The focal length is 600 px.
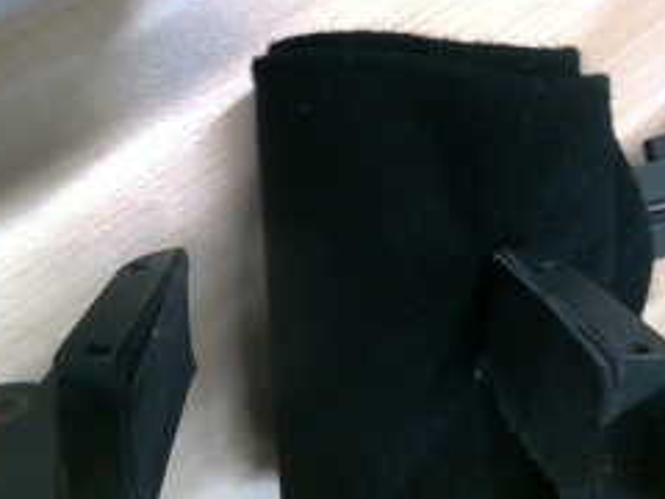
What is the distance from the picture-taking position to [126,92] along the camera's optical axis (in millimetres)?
106

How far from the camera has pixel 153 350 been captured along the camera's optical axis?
7.4 centimetres

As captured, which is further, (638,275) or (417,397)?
(638,275)

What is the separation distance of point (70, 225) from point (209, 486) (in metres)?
0.055

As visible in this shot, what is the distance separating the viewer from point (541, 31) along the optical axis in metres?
0.151

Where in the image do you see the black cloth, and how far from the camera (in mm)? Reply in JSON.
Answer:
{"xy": [417, 267], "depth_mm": 89}

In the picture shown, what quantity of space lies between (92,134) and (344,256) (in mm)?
51

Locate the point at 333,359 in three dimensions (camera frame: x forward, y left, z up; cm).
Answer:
(9.0, 0.0, -1.6)

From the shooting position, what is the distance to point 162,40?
10.9cm

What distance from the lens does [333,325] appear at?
9.0 centimetres

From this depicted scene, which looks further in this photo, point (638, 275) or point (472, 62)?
point (638, 275)

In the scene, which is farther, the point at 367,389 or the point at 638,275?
the point at 638,275

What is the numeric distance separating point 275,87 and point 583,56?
105 millimetres

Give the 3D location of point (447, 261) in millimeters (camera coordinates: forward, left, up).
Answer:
(90, -17, -2)

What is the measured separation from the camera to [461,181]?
0.087m

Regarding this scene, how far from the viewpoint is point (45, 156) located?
0.100 m

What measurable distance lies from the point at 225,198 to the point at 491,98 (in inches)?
2.08

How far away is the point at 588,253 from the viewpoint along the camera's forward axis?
96mm
